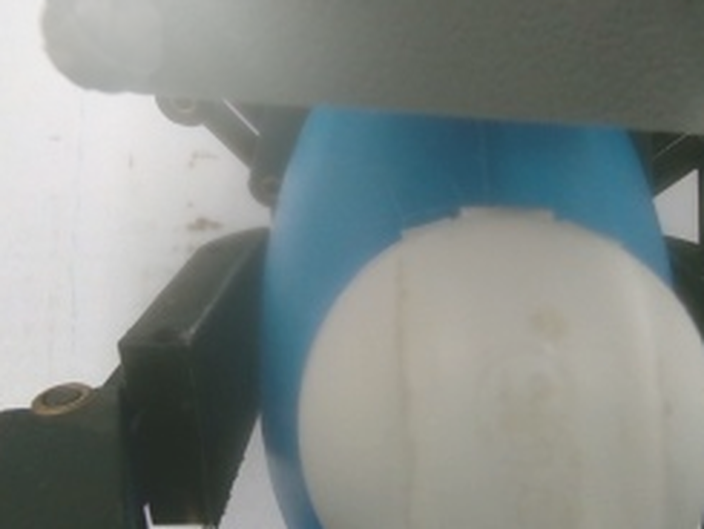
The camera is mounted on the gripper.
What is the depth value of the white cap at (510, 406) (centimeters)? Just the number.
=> 5.0
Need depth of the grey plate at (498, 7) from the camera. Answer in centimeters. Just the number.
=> 5.3
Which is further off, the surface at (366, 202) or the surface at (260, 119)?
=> surface at (260, 119)
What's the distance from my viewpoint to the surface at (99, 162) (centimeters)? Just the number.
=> 30.9
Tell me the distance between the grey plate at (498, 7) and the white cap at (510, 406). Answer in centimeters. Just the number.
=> 3.4
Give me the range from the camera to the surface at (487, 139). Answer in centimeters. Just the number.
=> 8.6
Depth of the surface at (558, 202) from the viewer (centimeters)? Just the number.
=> 8.5
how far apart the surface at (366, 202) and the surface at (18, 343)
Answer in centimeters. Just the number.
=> 27.2
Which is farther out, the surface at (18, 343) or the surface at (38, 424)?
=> surface at (18, 343)
